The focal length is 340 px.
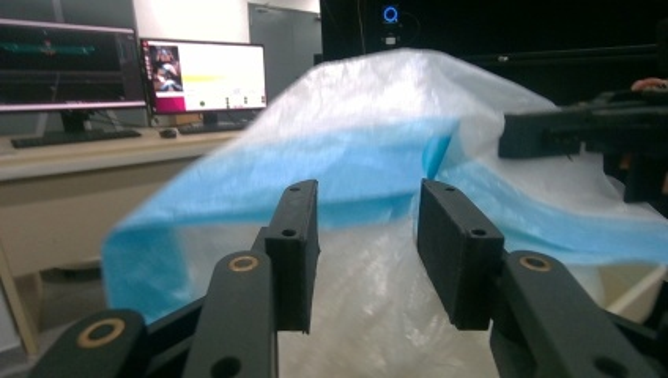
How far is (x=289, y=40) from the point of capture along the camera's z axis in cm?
460.7

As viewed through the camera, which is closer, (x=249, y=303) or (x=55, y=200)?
(x=249, y=303)

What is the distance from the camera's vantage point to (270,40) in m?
4.455

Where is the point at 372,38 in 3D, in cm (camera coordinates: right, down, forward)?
(15.8, -63.4, 144.1)

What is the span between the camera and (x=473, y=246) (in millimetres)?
74

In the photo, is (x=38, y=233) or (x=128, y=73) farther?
(x=128, y=73)

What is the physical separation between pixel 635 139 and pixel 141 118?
1.965 m

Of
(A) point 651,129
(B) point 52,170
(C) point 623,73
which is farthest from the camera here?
(B) point 52,170

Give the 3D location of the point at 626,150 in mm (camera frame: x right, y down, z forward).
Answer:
(141, -19, 165)

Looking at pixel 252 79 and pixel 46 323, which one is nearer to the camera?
pixel 46 323

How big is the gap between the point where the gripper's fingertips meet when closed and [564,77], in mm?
1168

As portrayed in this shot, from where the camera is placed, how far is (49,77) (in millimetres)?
1380

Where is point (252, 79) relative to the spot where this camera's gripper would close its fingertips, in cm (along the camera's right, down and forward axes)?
(-45.0, -59.3, 171.9)

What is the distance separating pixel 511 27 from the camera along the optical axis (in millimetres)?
1109

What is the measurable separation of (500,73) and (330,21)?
0.671 m

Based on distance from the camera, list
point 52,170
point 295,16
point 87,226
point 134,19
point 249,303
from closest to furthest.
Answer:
1. point 249,303
2. point 52,170
3. point 87,226
4. point 134,19
5. point 295,16

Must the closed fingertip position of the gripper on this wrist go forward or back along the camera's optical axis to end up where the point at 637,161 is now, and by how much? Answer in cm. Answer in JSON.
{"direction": "forward", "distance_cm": 5.3}

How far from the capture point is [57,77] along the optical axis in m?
1.392

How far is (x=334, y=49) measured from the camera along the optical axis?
139.8 cm

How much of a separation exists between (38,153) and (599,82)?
5.885 feet

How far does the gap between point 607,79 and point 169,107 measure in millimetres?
1711

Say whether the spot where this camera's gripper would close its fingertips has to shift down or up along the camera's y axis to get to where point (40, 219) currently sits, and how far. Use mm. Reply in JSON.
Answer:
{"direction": "down", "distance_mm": 100}

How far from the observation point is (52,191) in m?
1.171

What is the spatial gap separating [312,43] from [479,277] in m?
5.217

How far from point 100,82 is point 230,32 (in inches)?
116.79

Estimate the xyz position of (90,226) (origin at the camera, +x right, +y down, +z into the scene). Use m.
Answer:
(-0.913, 0.139, 1.269)

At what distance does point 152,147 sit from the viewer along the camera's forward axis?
134.0 centimetres
